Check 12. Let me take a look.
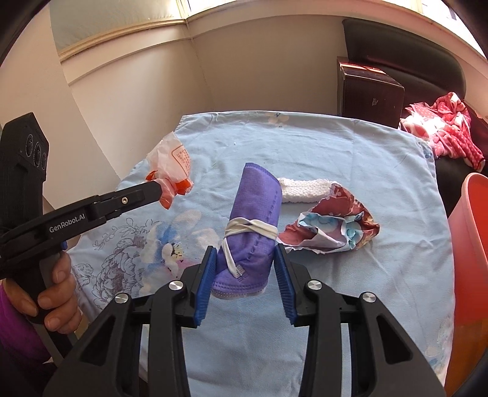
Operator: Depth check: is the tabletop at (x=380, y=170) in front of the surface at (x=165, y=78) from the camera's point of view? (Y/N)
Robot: Y
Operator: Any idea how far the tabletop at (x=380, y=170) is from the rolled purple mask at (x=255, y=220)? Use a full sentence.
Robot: The distance of the tabletop at (x=380, y=170) from the rolled purple mask at (x=255, y=220) is about 21.1 centimetres.
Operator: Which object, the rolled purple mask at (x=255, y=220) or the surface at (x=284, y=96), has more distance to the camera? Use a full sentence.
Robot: As for the rolled purple mask at (x=255, y=220) and the surface at (x=284, y=96), the farther away is the surface at (x=284, y=96).
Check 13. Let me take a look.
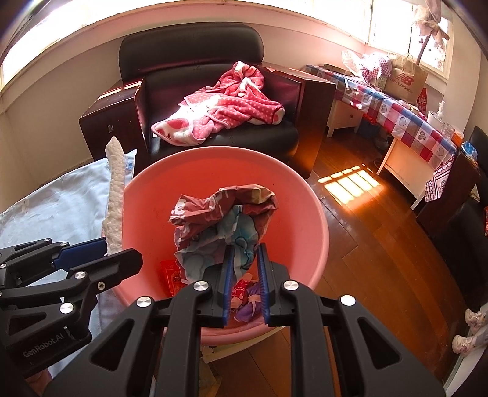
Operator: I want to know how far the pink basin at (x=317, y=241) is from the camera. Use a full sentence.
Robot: Relative to the camera, the pink basin at (x=317, y=241) sits at a depth of 16.5 centimetres.
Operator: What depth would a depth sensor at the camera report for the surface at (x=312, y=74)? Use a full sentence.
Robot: The surface at (x=312, y=74) sits 119.7 centimetres from the camera.
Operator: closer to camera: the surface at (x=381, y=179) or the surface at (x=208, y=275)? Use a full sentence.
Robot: Weighing the surface at (x=381, y=179) against the surface at (x=208, y=275) for camera distance, the nearer is the surface at (x=208, y=275).
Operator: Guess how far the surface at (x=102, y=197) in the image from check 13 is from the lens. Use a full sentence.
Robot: Looking through the camera, the surface at (x=102, y=197) in the image from check 13 is about 21.6 centimetres away.
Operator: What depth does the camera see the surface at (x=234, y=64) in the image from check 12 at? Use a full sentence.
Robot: Relative to the camera, the surface at (x=234, y=64) in the image from check 12 sits at a depth of 105.1 centimetres.
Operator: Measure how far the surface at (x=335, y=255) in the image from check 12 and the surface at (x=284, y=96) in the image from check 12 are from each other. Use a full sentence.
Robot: The surface at (x=335, y=255) in the image from check 12 and the surface at (x=284, y=96) in the image from check 12 are 126.6 centimetres apart.
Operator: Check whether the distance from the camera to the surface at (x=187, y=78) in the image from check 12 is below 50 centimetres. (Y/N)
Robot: N
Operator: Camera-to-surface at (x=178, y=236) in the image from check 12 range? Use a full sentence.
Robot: The surface at (x=178, y=236) in the image from check 12 lies at roughly 20.8 centimetres from the camera.
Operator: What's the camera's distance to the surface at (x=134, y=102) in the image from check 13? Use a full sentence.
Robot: The surface at (x=134, y=102) in the image from check 13 is at a depth of 38.5 centimetres.
